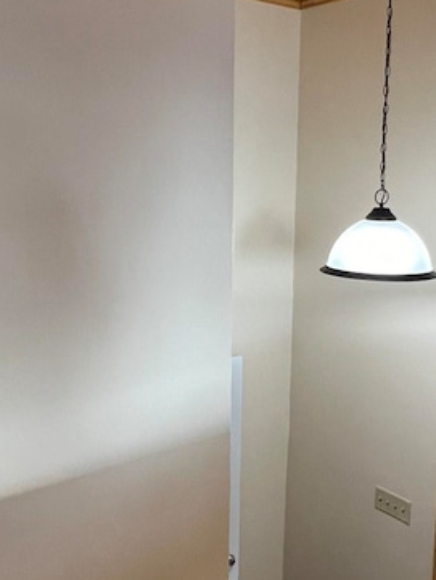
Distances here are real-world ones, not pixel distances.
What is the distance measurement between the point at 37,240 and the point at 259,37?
2360 mm

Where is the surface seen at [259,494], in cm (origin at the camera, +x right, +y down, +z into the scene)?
(22, 109, 373)

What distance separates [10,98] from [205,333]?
0.69 m

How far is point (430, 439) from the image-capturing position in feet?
10.0

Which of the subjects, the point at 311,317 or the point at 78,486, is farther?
the point at 311,317

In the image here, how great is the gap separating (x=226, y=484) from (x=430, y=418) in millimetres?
1600

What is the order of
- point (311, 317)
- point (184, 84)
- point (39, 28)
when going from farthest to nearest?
point (311, 317)
point (184, 84)
point (39, 28)

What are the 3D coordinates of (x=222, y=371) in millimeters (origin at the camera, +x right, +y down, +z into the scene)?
(12, 200, 1699)

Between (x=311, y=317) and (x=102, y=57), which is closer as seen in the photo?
(x=102, y=57)

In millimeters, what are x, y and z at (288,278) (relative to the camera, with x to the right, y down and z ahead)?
(376, -64, 3662)

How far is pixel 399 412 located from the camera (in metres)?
3.19

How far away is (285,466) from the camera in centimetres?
382

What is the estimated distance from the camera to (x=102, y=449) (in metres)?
1.50

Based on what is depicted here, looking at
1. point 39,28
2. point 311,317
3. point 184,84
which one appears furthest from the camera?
point 311,317

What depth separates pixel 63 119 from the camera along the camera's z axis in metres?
1.36

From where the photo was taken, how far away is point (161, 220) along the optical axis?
154 centimetres

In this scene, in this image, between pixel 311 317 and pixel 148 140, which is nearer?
pixel 148 140

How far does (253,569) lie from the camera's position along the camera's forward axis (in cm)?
378

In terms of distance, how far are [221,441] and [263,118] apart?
2112mm

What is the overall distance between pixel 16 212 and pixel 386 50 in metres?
2.26

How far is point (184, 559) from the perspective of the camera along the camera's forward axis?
1676 mm

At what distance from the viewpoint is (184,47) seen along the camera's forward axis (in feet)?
5.02

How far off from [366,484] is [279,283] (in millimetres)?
1085
